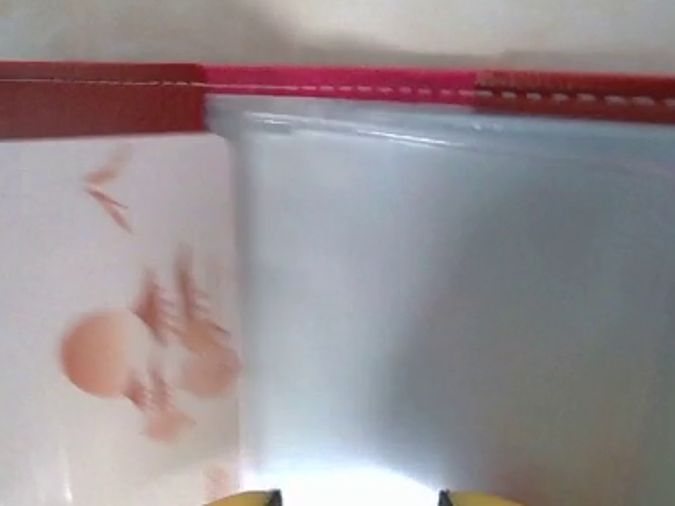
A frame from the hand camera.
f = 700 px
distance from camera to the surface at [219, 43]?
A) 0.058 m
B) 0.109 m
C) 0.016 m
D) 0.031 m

B

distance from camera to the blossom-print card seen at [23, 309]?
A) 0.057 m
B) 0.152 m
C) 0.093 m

C

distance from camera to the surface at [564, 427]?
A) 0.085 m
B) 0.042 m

A

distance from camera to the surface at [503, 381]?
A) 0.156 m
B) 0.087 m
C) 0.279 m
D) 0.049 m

B

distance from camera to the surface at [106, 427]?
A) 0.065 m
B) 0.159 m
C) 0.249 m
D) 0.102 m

D

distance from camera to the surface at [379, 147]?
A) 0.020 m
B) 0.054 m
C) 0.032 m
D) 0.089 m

D

